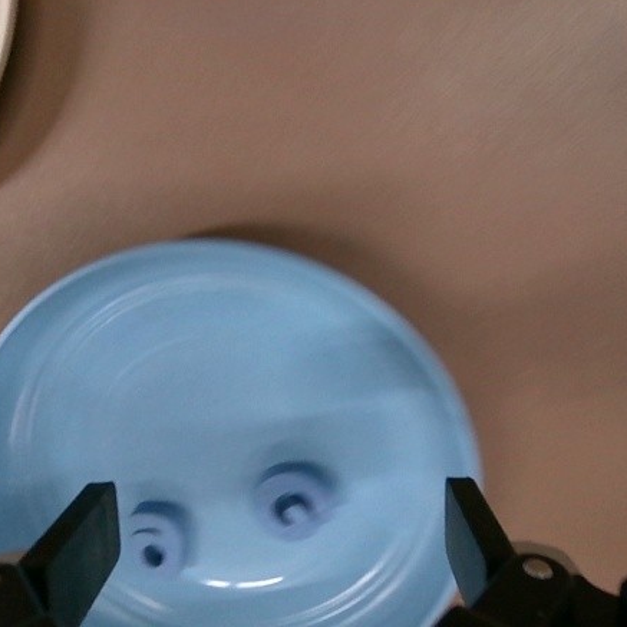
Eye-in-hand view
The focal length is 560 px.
Would the gripper still be short of the blue plate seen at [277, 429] after advancing 4.5 centimetres in the direction it points?
(a) No (b) Yes
(b)
distance left right from fingers to the blue plate?
Left 0.6 centimetres.
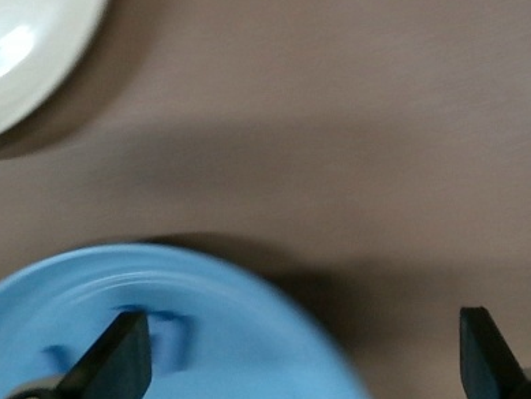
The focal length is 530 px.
Would the gripper still be short of the blue plate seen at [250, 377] after advancing 3 centimetres in the direction it points?
(a) Yes (b) No
(a)
distance left right from fingers to the blue plate?
(a) right 2.6 centimetres (b) left 2.6 centimetres
(b)
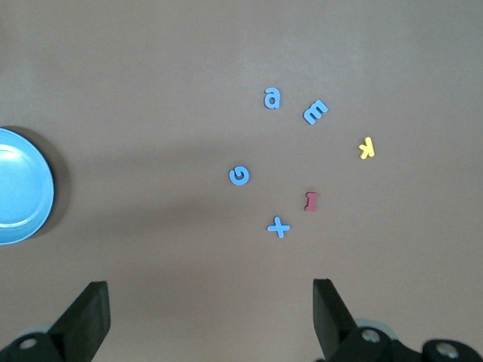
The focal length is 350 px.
Would the gripper still be short of the small blue letter seen at [273, 94] after advancing 70 centimetres in the direction it points?
(a) Yes (b) No
(b)
distance left right from fingers to the small blue letter seen at [273, 94]?
(a) right 7.7 centimetres (b) left 7.7 centimetres
(a)
